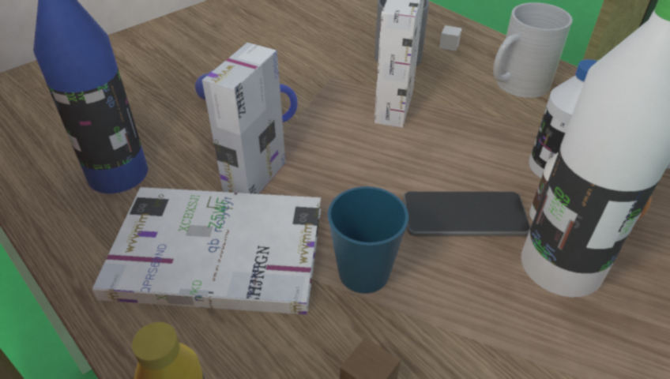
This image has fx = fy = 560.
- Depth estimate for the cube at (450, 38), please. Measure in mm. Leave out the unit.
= 935
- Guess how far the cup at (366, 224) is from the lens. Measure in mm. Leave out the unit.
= 600
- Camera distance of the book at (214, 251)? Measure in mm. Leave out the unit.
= 605
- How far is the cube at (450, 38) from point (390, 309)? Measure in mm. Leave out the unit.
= 536
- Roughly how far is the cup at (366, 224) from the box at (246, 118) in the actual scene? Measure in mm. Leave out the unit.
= 173
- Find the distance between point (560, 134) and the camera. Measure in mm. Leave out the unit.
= 668
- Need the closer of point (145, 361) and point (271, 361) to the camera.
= point (145, 361)
